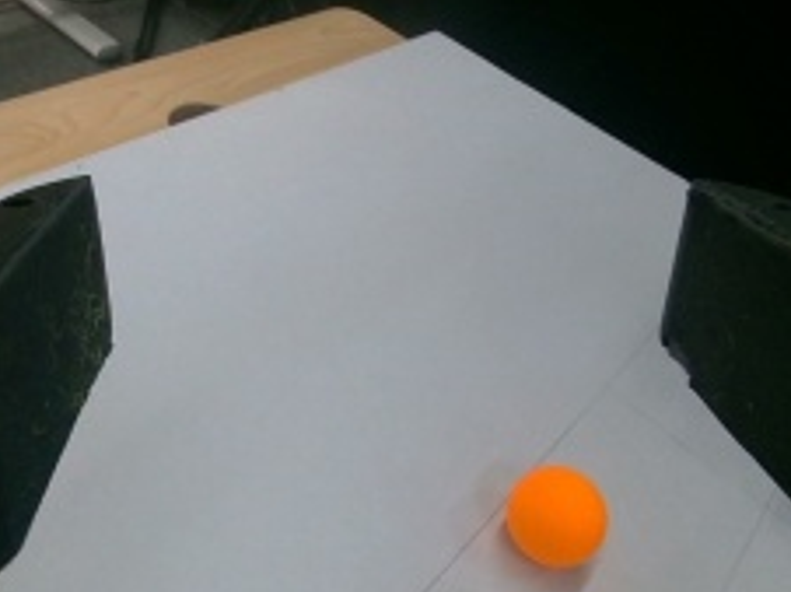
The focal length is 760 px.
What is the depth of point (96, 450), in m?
0.311
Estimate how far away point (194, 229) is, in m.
0.420
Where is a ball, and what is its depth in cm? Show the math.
Location: (558, 516)
Edge pixels: (504, 507), (607, 528)
Apparent size = √((607 − 504)² + (528 − 507)²) = 105 px
Actual size ≈ 4.0 cm
Distance = focal length × actual size ÷ apparent size = 760 × 4.0 ÷ 105 = 29.0 cm
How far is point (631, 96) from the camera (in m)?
1.230
